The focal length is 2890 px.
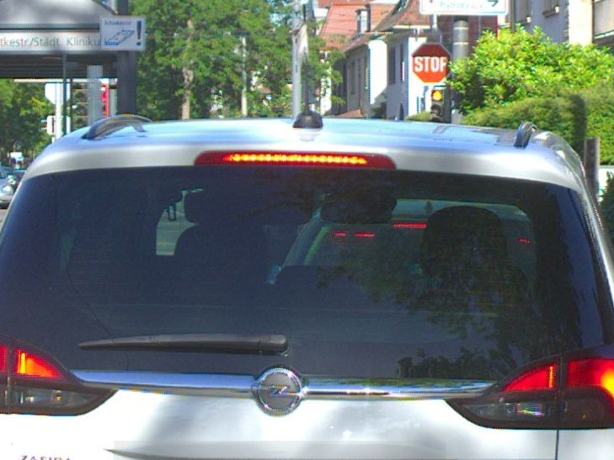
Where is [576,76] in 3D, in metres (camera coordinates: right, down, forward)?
(5.31, -3.01, 56.94)

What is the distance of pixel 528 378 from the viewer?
20.5 feet

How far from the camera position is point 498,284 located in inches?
248

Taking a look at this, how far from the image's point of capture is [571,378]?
627 centimetres

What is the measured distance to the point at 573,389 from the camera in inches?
247

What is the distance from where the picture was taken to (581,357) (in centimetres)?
632

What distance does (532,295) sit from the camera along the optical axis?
6344mm

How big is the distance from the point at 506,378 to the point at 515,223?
378mm

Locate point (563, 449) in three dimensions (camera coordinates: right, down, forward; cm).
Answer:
(55, 47, 623)

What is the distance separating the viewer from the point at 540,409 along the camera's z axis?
20.6ft

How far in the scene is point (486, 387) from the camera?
6.19 m

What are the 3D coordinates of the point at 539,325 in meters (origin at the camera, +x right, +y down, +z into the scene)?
(0.51, 0.21, 6.33)

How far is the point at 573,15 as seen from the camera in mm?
70402
